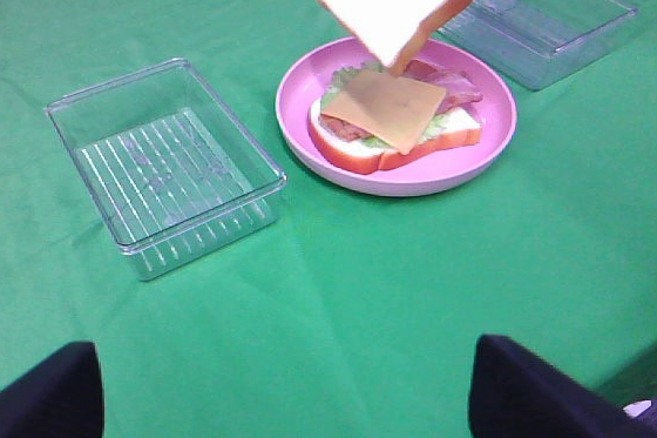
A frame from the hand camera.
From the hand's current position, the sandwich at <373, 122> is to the right.
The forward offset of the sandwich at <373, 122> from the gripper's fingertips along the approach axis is 15.6 inches.
